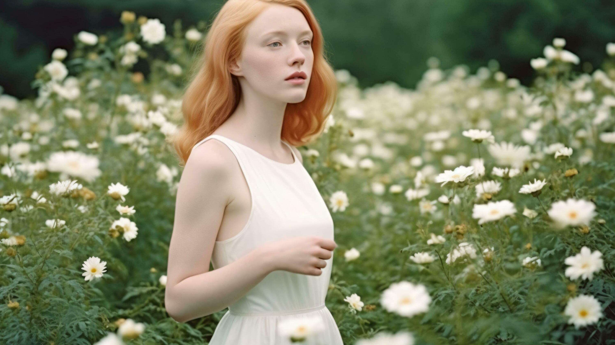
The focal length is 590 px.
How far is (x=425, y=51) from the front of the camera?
16.3 meters

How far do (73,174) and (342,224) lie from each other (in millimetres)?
1583

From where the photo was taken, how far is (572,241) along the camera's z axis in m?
1.64

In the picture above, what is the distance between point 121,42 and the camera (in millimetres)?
2931

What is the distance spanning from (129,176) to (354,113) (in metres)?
1.35

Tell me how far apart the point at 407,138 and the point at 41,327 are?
148 inches

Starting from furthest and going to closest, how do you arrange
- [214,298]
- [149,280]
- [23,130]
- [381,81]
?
1. [381,81]
2. [23,130]
3. [149,280]
4. [214,298]

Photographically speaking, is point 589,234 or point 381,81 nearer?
point 589,234

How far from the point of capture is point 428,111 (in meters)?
5.43

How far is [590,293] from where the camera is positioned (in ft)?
5.13

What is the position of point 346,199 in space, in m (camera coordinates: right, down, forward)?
(0.16, 0.11, 2.42)

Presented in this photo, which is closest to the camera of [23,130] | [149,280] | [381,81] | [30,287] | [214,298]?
[214,298]

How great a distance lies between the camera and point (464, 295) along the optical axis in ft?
5.38

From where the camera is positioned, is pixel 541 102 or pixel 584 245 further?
pixel 541 102

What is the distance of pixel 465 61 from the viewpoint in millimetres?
11010

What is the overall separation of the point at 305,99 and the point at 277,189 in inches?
17.6

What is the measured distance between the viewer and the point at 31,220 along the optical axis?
196 centimetres

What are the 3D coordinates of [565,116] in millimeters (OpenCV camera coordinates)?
(1320, -285, 3029)

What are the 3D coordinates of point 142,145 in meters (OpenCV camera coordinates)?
(-0.73, -0.12, 2.60)

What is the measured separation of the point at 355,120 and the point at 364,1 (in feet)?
46.6

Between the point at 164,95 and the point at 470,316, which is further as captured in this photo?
the point at 164,95

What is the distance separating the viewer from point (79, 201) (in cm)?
199

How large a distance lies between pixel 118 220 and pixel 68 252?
311 mm
